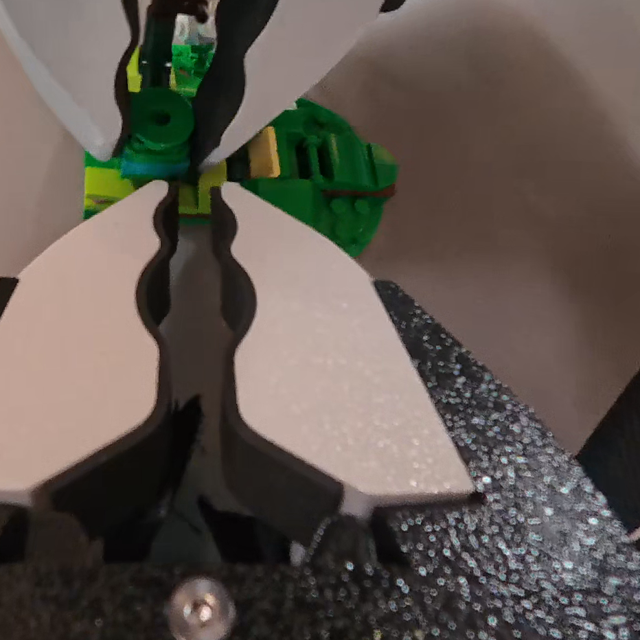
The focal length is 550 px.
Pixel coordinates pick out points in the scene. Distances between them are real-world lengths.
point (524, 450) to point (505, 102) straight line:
7 inches
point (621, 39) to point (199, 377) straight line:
10 inches
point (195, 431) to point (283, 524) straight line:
3 inches
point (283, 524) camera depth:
3 inches
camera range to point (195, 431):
6 inches
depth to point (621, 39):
11 inches
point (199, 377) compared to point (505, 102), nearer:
point (199, 377)
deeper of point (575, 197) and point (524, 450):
point (575, 197)
